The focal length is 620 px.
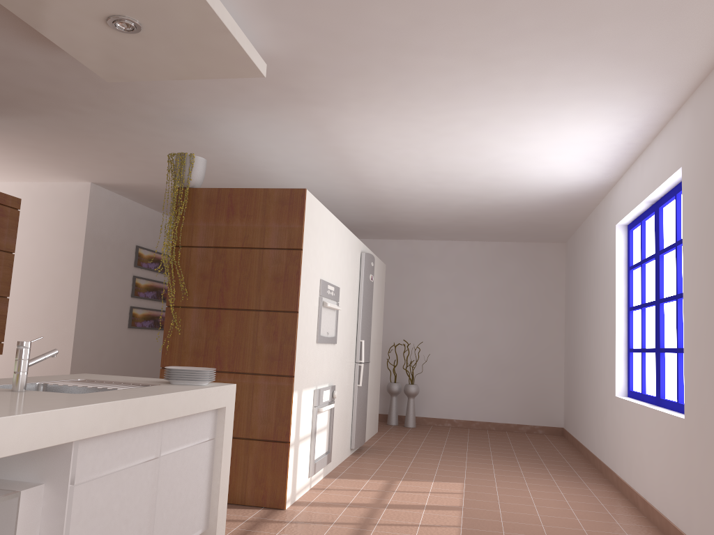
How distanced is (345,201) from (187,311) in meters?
2.83

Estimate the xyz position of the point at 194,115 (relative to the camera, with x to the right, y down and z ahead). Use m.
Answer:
(-1.10, -1.03, 4.19)

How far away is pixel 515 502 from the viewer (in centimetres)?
424

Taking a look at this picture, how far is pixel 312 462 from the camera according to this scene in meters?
4.27

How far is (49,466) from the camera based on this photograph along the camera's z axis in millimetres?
1879

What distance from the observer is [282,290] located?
3.93 m

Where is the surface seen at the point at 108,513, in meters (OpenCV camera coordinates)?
(-0.82, 0.81, 2.04)

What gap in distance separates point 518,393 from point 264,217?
5.27 m

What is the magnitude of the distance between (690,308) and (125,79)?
3.29 metres

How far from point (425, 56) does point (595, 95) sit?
1079 mm

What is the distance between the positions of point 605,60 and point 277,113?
79.3 inches

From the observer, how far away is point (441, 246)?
8.52 metres

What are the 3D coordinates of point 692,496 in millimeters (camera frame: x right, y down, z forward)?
(1762, 1202, 3245)

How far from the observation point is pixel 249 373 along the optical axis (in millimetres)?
3915

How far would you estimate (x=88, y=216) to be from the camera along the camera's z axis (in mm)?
6219

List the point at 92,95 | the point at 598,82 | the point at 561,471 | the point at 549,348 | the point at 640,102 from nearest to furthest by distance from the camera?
1. the point at 598,82
2. the point at 640,102
3. the point at 92,95
4. the point at 561,471
5. the point at 549,348

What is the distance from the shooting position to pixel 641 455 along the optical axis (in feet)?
13.9

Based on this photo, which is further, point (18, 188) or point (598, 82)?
point (18, 188)

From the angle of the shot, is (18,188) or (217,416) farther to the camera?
(18,188)

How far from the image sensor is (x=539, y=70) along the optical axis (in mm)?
3248

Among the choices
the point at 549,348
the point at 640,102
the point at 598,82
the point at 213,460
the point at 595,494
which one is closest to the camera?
the point at 213,460

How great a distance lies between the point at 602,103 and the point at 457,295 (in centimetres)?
495

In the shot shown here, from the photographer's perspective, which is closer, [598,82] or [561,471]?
[598,82]
